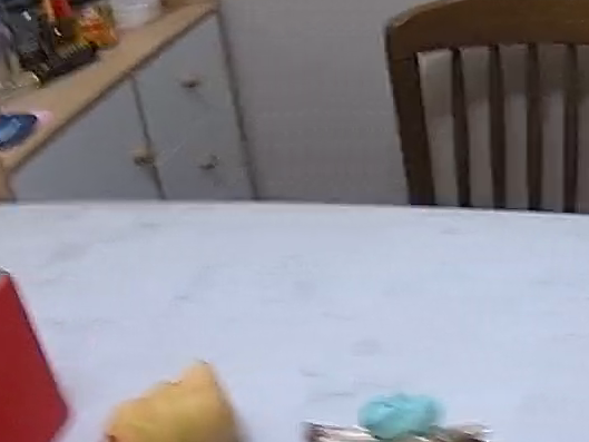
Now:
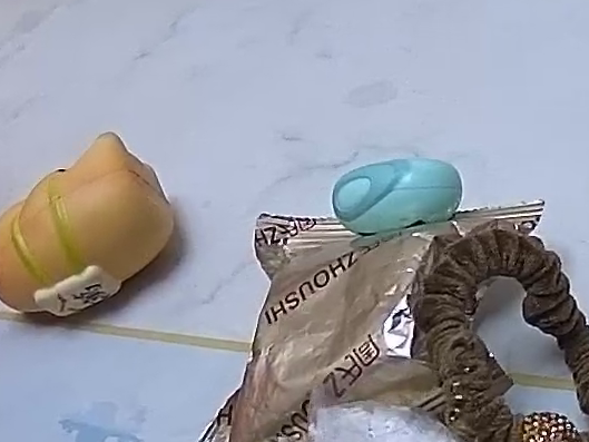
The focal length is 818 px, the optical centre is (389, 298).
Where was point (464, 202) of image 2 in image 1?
[433, 421]
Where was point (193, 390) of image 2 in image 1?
out of view
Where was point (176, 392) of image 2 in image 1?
out of view
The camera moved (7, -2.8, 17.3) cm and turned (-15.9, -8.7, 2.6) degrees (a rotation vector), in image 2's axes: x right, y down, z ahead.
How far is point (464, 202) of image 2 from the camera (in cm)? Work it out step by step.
Match in image 1: (433, 421)
Lens distortion: small
Corrected for the turn = (433, 421) rotated by (15.9, 8.7, -2.6) degrees = (561, 187)
Shift in x = 561 − 464 = 97 px
Pixels from centre = 561 − 389 = 172 px
Depth = (focal length × move right − pixels from centre × move ahead) / shift = (818 × 7 − 172 × 17.3) / 97 = (5726 − 2975.6) / 97 = 2750.4 / 97 = 28.4 cm
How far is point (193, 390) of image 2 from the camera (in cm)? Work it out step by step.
Match in image 1: out of view, so can't triangulate
Estimated depth ≈ 26.9 cm
